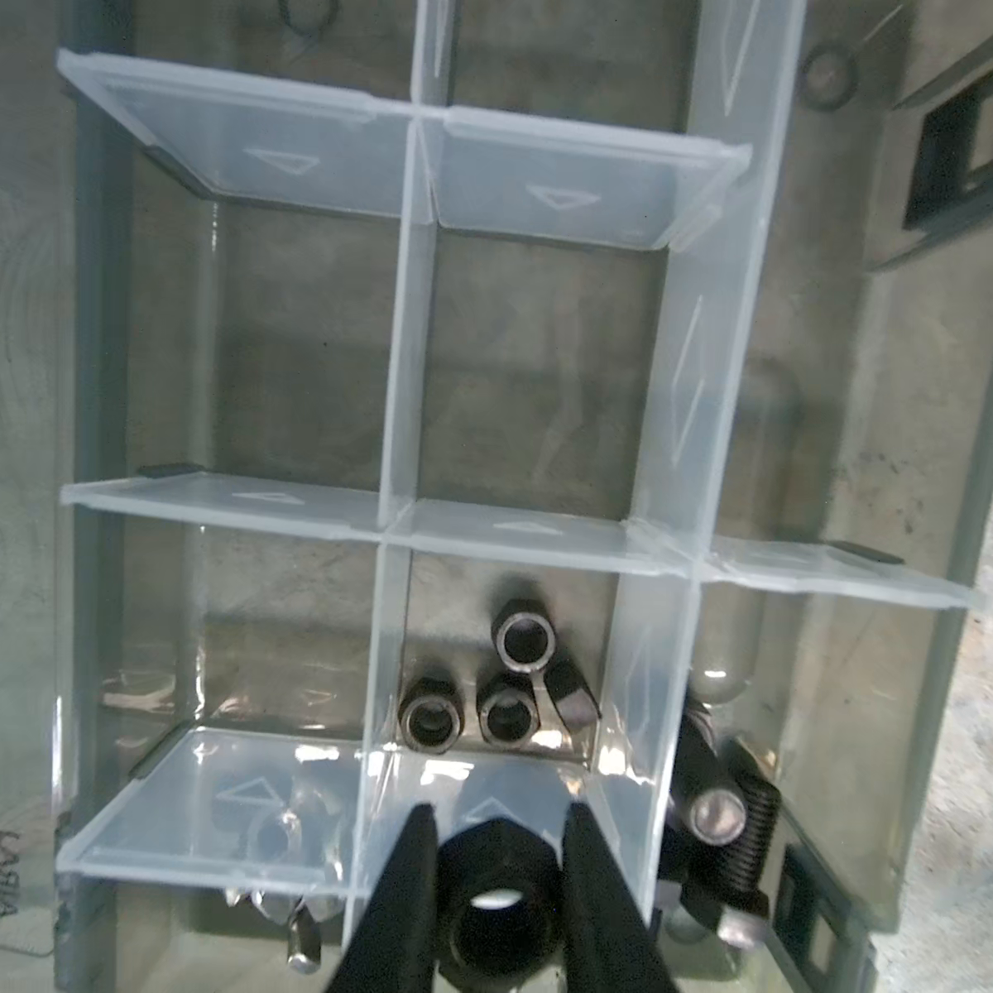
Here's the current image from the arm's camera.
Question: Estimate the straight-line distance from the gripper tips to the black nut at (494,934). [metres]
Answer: 0.014 metres

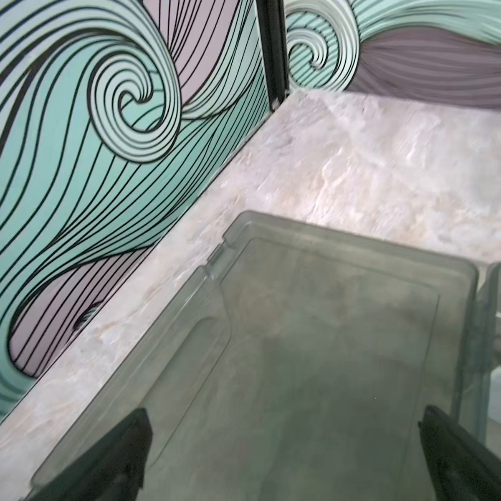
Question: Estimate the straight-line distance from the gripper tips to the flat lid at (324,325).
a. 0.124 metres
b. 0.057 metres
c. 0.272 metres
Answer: a

